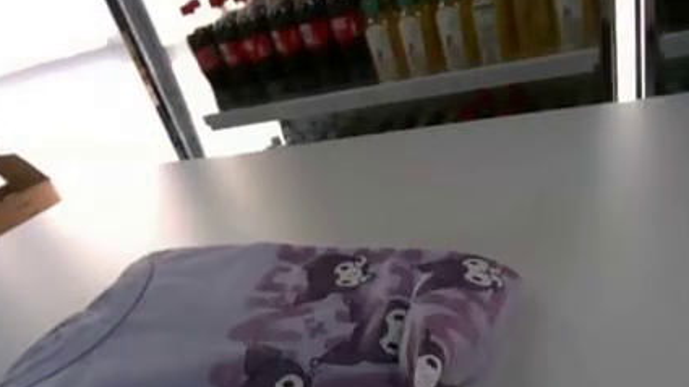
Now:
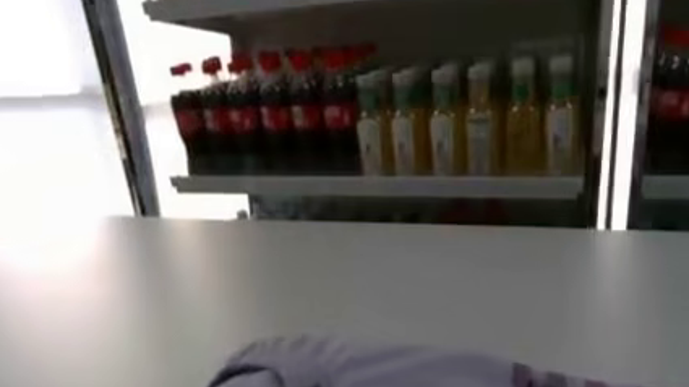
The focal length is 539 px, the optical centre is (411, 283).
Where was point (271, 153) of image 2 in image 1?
[289, 76]
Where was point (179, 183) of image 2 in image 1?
[212, 121]
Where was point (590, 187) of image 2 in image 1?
[606, 56]
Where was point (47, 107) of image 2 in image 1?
[80, 66]
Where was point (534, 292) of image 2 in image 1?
[513, 176]
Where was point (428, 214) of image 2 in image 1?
[452, 111]
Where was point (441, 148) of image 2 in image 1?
[451, 41]
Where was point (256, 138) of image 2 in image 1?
[273, 64]
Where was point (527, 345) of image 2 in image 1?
[499, 223]
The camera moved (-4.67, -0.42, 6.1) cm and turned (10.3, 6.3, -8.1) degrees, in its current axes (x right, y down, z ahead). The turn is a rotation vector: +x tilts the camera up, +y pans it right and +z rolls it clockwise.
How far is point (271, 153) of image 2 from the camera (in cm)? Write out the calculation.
Match in image 1: (289, 76)
Lens distortion: small
Corrected for the turn = (289, 76) rotated by (-10.3, -6.3, 8.1) degrees = (257, 158)
Disparity in x = 257 - 271 = -14 px
Pixels from centre = 257 - 411 = -154 px
Depth = (focal length × move right - pixels from centre × move ahead) / disparity = (539 × (-4.67) - (-154) × 6.1) / (-14) = (-2517.13 - (-939.4)) / (-14) = -1577.73 / (-14) = 112.7 cm
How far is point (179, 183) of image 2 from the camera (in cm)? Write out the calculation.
Match in image 1: (212, 121)
Lens distortion: small
Corrected for the turn = (212, 121) rotated by (-10.3, -6.3, 8.1) degrees = (170, 187)
Disparity in x = 170 - 179 = -9 px, too small to triangulate
Depth ≈ 122.8 cm
